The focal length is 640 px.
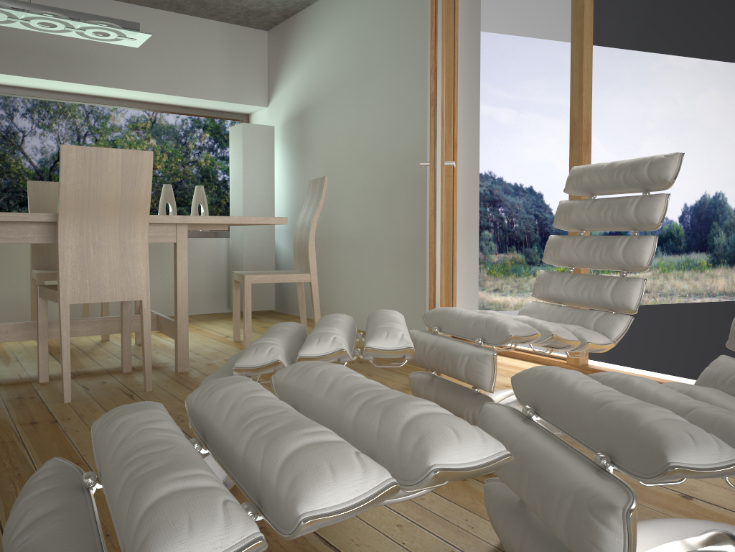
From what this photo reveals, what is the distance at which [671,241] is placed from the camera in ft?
8.97

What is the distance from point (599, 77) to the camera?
3012mm

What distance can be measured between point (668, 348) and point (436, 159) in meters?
1.32

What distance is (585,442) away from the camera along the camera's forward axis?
1.09 m

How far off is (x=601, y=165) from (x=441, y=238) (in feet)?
2.57

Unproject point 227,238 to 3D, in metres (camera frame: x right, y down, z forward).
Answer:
(-1.20, -0.15, 5.43)

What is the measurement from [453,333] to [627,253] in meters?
0.69

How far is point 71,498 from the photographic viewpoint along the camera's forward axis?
90 cm

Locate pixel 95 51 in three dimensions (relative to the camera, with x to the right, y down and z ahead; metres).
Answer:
(-2.05, -1.55, 4.79)

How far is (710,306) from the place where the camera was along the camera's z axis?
2.60 m

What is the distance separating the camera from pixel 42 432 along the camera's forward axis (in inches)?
84.7

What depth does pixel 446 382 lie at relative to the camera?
7.50 feet

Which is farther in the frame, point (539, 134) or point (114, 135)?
point (539, 134)

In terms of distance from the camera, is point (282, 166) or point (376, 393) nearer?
point (376, 393)

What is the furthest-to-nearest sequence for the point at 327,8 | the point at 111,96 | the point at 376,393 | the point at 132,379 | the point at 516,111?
the point at 516,111 → the point at 111,96 → the point at 327,8 → the point at 132,379 → the point at 376,393

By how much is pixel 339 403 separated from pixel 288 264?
174 inches

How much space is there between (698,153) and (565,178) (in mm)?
17277

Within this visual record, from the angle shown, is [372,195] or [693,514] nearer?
[693,514]

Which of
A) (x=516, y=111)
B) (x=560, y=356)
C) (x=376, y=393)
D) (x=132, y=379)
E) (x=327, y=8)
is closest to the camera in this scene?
(x=376, y=393)

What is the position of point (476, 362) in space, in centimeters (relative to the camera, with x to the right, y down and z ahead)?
(34, 33, 200)

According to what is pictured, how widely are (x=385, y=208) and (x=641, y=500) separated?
2.81 m

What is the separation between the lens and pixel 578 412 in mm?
1125

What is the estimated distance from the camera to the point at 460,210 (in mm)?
3998
